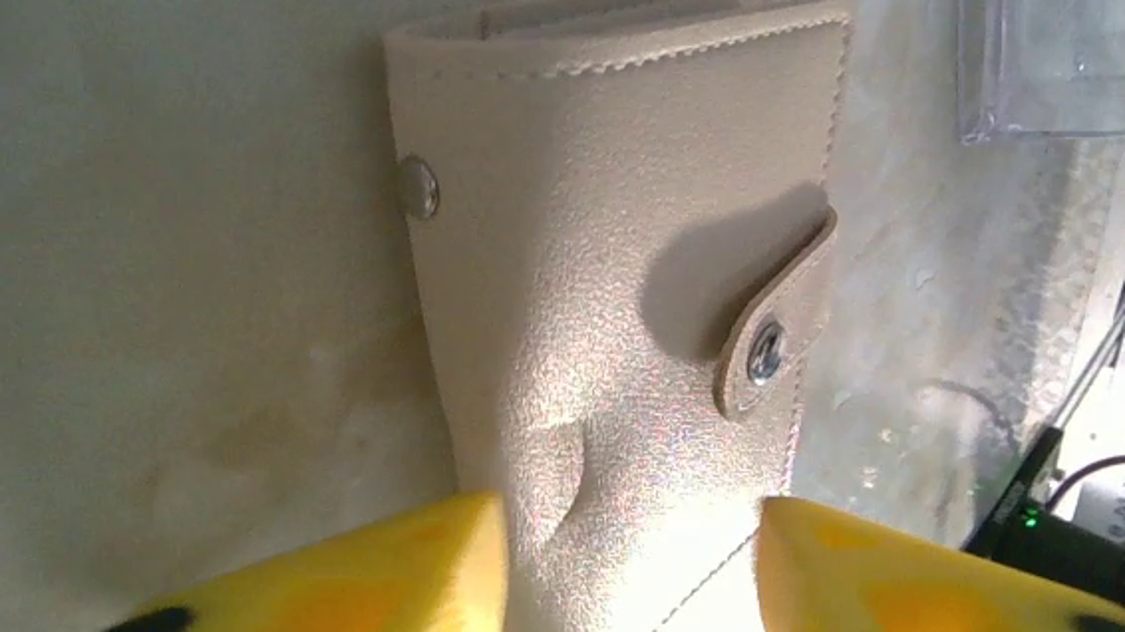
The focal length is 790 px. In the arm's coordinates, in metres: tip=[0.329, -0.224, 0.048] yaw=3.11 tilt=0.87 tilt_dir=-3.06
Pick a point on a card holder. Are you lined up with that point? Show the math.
Card holder: at (617, 283)
Going straight down, the gripper lands at: (560, 492)
Error right in the picture ≈ 0.009 m
Error up in the picture ≈ 0.027 m
Picture right, in the arm's axes = (cos(yaw), sin(yaw)) = (cos(3.11), sin(3.11)) = (-1.000, 0.032)
Picture up, in the arm's axes = (-sin(yaw), cos(yaw)) = (-0.032, -1.000)
Move = error right * picture right + error up * picture up = 0.009 * (-1.000, 0.032) + 0.027 * (-0.032, -1.000) = (-0.010, -0.027) m
Target = tip + move = (0.329, -0.224) + (-0.010, -0.027) = (0.319, -0.251) m
Length of the move = sqrt((-0.010)^2 + (-0.027)^2) = 0.029 m
Lined up (within 0.02 m)? 0.029 >= 0.02, so no
